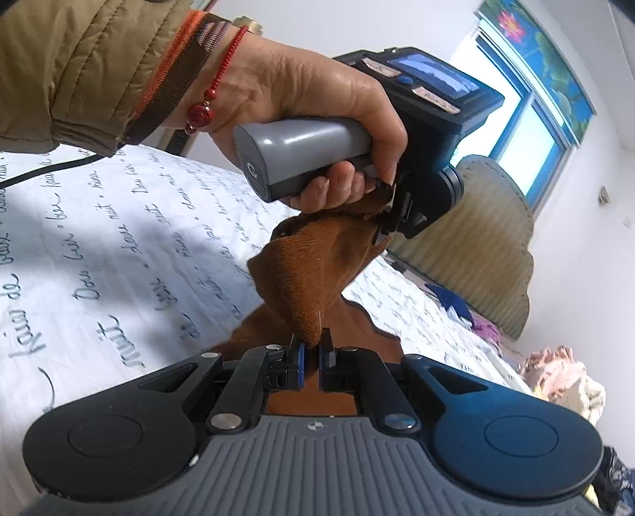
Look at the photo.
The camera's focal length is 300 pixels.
Of the point at [533, 81] and the point at [135, 333], the one with the larger depth is the point at [533, 81].
Looking through the camera, the point at [181, 49] is about 9.2 cm away.
Between the point at [357, 94] and the point at [300, 485], the distance is 15.1 cm.
